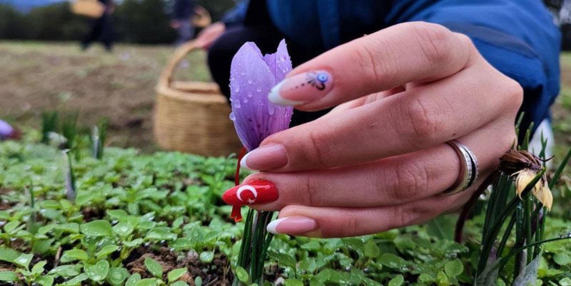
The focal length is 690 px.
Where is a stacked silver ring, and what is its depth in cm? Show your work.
Location: (465, 168)
Opposite edges: (461, 191), (465, 145)
Apparent size = √((465 - 461)² + (191 - 145)²) = 46 px
Real size ≈ 1.5 cm
Depth = focal length · real size / apparent size = 690 · 1.5 / 46 = 22.5 cm
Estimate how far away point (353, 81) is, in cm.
19.0
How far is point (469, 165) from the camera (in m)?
0.22
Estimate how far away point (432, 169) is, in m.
0.22
